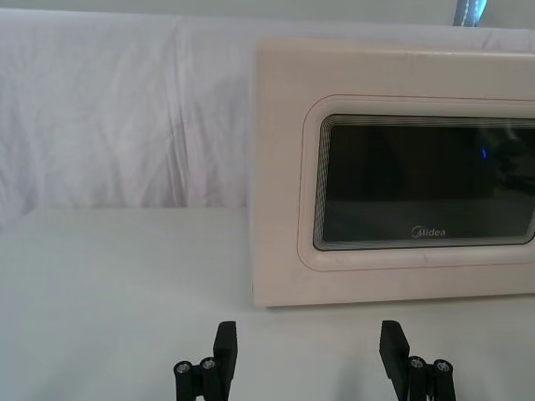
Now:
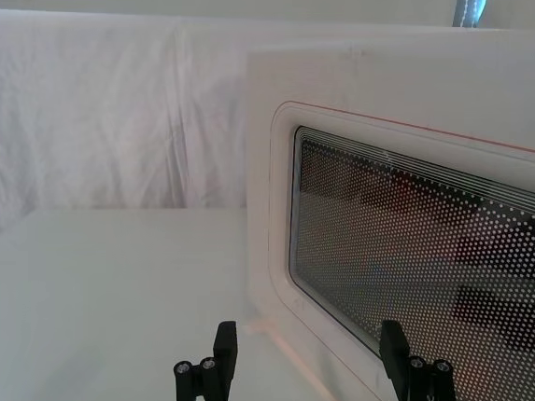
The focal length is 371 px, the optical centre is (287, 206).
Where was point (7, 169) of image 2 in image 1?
[7, 168]
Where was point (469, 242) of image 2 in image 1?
moved
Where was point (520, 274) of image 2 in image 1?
moved
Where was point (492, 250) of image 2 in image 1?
moved
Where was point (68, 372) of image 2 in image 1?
[69, 371]
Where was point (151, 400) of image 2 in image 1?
[152, 399]
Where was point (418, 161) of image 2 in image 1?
moved
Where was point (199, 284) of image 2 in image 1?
[200, 283]
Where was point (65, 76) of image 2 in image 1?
[66, 74]
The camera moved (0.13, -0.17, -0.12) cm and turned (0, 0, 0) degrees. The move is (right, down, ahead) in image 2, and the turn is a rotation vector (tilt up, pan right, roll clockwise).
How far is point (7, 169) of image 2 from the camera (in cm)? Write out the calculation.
In image 1: (7, 168)
Lens distortion: small
With the camera's turn undone = (7, 168) rotated by (0, 0, 0) degrees = (7, 168)
Shift in y = 168 − 169 = -1 px, too small to triangulate
Depth by eye ≈ 63.5 cm
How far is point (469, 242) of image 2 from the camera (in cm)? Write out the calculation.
In image 1: it moved, so can't triangulate
Depth by eye ≈ 16.8 cm
